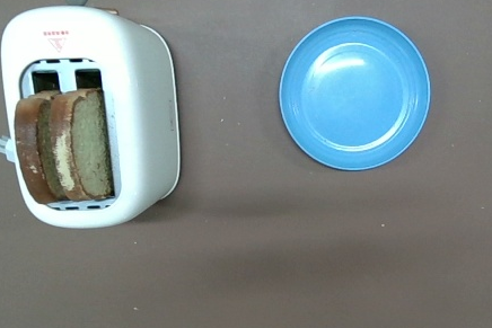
Would the white toaster sit on the left once the photo is rotated through 180 degrees? no
To get the round blue plate at x=353, y=81 more centred, should the arm rotate the camera a bit left? no
